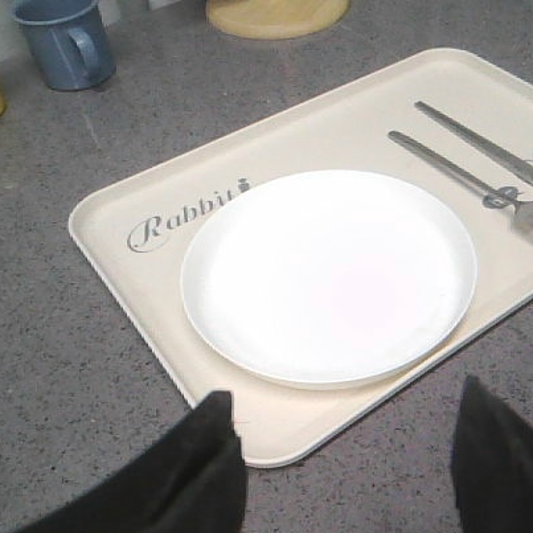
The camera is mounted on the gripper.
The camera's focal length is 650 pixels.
the round white plate at (331,277) - width - 179 millimetres
measured depth of the round white plate at (331,277) - 413 millimetres
camera depth of the thin shiny silver metal utensil at (525,171) - 480 millimetres
the cream rectangular tray at (134,228) depth (from camera) - 458 millimetres
